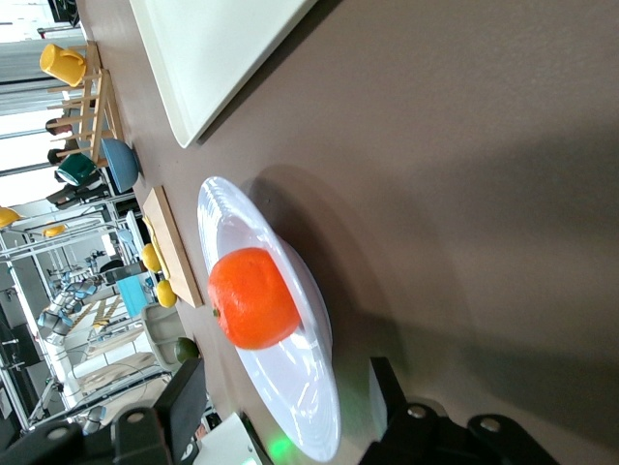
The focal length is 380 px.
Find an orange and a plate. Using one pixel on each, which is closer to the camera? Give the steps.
Orange: pixel (256, 314), depth ≈ 24.2 cm
Plate: pixel (291, 373), depth ≈ 31.0 cm
Compare the depths: 24.2 < 31.0
Closer to the camera: orange
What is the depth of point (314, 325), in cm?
19.0
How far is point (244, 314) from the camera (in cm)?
24.3
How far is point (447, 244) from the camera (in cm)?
14.4
